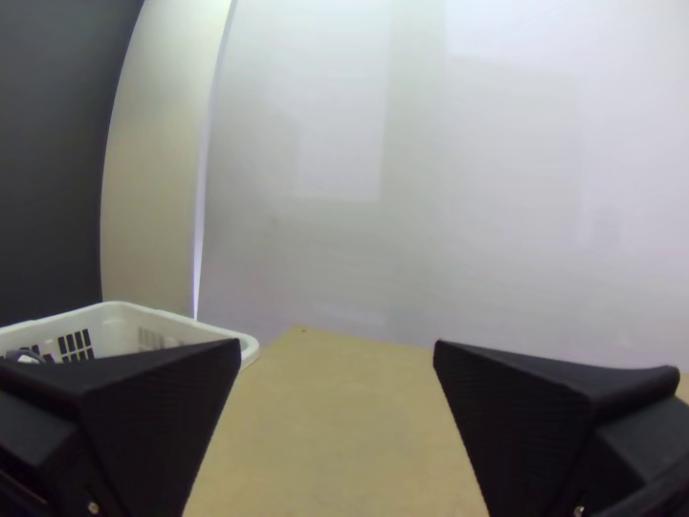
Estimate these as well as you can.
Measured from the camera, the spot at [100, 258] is 1018 millimetres away.
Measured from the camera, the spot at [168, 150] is 831 millimetres away.
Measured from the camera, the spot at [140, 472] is 47 millimetres away.
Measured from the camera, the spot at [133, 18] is 835 millimetres away.
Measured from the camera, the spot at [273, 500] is 178 millimetres away.
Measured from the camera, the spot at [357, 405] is 309 millimetres away.
